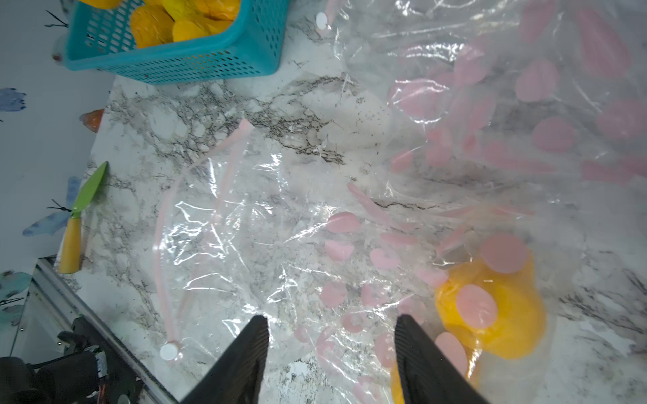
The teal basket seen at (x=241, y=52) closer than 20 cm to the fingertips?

No.

